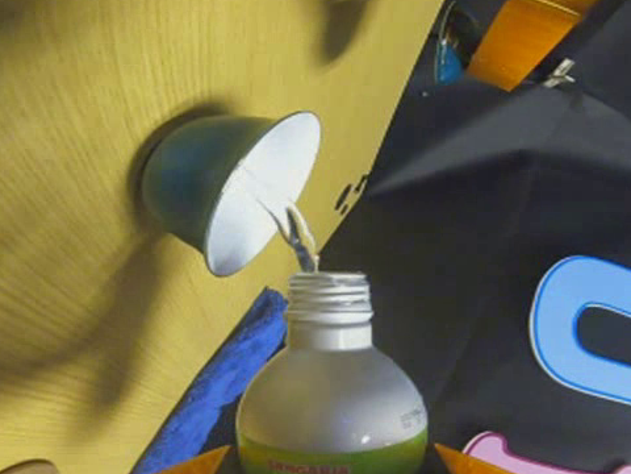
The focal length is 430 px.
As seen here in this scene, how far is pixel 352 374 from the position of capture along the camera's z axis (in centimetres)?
11.2

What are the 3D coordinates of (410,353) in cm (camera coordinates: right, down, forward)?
(13.9, 18.9, 57.4)

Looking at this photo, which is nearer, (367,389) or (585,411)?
(367,389)

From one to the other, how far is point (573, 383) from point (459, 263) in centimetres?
25.8

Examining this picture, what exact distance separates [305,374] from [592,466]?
59.7cm

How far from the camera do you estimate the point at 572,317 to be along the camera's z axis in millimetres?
494

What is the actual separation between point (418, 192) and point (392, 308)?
0.199 m

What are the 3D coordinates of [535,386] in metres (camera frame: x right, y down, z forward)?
(0.305, 0.224, 0.485)

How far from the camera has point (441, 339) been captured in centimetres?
56.2

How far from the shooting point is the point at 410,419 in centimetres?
10.9

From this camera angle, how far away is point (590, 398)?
0.448 meters

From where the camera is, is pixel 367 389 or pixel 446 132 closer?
pixel 367 389

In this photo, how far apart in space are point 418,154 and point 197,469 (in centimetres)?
57.5

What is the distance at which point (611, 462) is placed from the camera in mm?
410

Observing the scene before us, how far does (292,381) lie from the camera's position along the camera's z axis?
11.1 cm

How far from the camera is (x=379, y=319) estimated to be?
0.607 metres

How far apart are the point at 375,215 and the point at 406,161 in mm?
104

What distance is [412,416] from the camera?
11.0 centimetres

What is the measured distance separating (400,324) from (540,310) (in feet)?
0.679

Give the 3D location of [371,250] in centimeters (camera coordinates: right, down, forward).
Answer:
(8.4, 2.3, 62.6)
